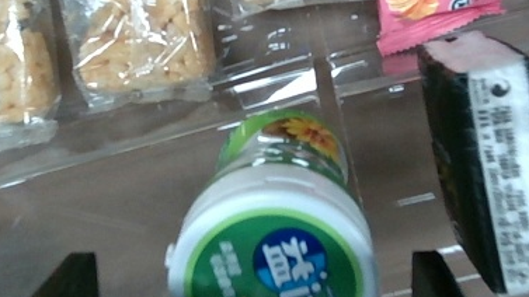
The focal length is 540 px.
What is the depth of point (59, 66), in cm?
27.5
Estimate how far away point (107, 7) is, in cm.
25.4
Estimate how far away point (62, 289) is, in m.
0.118
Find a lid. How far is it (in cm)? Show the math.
Position in the image: (274, 264)
Opposite edges: (170, 291), (371, 255)
Size in pixels = √((371 - 170)² + (291 - 255)²) = 204 px
Actual size ≈ 5.3 cm
Depth = focal length × actual size / size in pixels = 540 × 5.3 / 204 = 14.0 cm
